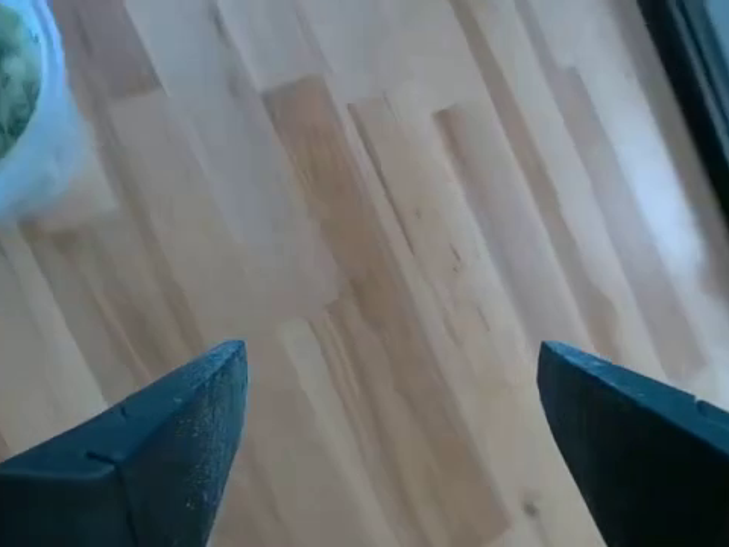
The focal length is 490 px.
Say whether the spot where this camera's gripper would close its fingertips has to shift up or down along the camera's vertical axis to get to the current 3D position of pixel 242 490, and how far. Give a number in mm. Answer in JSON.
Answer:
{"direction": "down", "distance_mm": 91}

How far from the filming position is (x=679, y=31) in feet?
1.116

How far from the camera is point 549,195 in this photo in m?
0.315

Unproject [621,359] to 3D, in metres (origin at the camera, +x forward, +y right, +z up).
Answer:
(0.325, 0.169, -0.056)

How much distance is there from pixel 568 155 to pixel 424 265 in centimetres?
12.6

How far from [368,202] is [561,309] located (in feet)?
0.464

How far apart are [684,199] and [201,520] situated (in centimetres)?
38.0

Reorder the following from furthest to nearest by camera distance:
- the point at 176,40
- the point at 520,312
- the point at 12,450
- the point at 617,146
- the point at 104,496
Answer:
the point at 617,146
the point at 520,312
the point at 176,40
the point at 12,450
the point at 104,496

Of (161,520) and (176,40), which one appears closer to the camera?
(161,520)

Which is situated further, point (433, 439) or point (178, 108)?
point (433, 439)

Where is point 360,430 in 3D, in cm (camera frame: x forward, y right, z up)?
(26.9, -0.2, -8.6)

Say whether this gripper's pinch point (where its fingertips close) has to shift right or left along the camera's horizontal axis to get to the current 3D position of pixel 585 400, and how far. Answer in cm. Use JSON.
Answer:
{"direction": "right", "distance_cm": 3.2}

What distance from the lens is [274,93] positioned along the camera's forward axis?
26.5 centimetres

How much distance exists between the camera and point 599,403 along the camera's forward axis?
0.085m

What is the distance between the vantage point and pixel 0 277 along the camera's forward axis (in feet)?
0.724

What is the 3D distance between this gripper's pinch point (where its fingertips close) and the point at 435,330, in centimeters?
18.0

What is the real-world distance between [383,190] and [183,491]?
22.5 cm

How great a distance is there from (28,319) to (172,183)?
0.304 ft

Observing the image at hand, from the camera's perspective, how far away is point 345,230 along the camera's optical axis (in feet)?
0.896

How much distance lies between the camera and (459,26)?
30.3 centimetres

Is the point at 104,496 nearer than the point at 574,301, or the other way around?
the point at 104,496

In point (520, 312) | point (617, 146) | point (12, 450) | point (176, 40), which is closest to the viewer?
point (12, 450)

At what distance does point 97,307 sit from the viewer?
0.232 meters

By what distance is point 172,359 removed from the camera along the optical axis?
24.1 centimetres

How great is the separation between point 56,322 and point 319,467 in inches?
5.87

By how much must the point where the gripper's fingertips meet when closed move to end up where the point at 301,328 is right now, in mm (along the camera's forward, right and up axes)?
(153, -42, -11)

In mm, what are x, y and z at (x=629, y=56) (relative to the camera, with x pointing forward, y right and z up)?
(342, 183, 149)
